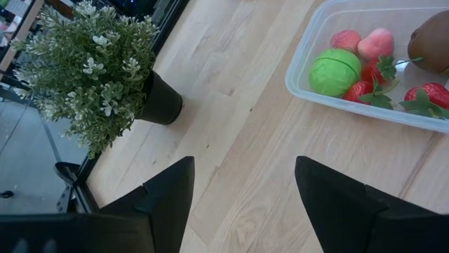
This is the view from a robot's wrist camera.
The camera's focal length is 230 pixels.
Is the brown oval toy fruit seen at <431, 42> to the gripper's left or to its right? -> For the brown oval toy fruit seen at <431, 42>, it's right.
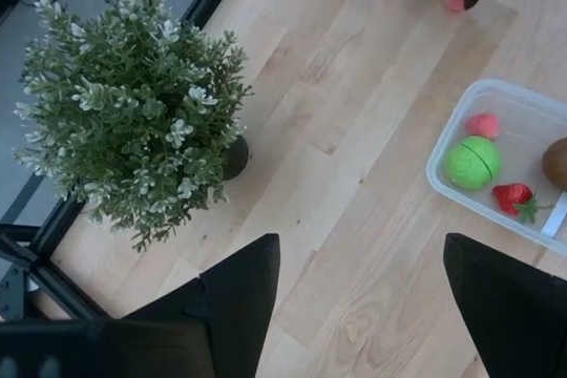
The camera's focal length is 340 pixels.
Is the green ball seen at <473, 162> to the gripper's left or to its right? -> For the green ball seen at <473, 162>, it's right.
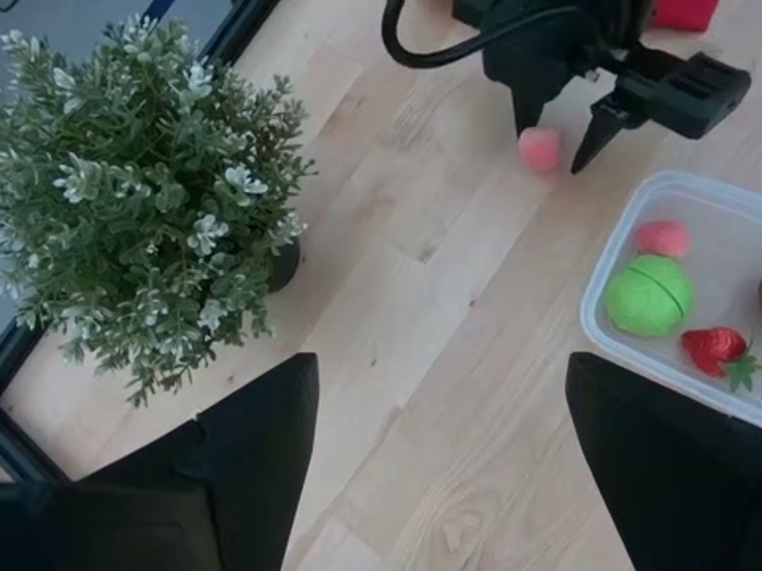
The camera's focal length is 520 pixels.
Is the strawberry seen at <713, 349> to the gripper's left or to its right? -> For the strawberry seen at <713, 349>, it's right.
